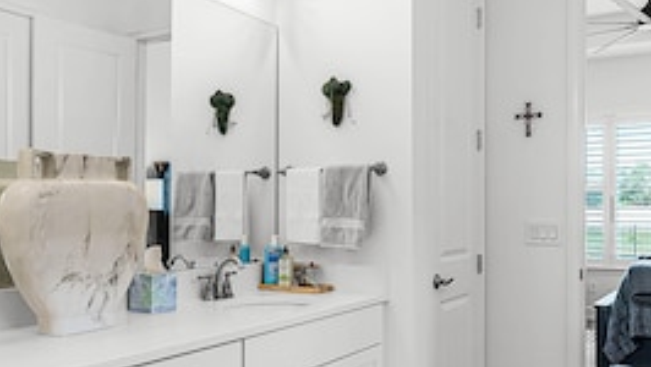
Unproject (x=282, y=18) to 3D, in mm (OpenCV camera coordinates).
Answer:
(-184, -703, 2972)

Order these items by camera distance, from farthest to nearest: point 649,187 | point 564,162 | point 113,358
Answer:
point 649,187, point 564,162, point 113,358

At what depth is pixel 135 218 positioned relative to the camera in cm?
195

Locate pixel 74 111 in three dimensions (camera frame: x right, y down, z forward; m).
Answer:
(-0.74, -0.21, 2.01)

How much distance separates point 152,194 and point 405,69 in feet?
3.50

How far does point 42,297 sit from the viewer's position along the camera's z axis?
5.60 ft

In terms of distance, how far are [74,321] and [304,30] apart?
5.35 ft

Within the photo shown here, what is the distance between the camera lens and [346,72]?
2.80m

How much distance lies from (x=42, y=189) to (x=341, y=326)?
111cm

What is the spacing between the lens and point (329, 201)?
2668 millimetres

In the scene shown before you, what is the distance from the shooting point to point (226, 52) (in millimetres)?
2702

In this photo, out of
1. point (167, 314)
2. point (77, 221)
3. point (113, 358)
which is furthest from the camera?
point (167, 314)

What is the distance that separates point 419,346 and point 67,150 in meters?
1.48

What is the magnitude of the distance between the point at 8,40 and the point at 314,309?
1.20 metres

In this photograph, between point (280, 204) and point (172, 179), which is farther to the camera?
point (280, 204)

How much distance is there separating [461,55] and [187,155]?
54.6 inches

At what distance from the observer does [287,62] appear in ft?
9.68

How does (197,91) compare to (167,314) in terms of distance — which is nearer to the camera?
(167,314)

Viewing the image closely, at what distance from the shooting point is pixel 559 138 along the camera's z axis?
3209 mm

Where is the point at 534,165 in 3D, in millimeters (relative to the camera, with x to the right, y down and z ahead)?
(1003, -80, 3265)

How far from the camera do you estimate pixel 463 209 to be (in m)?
3.11

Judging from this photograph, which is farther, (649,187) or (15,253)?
(649,187)

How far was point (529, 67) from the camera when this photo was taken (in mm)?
3295
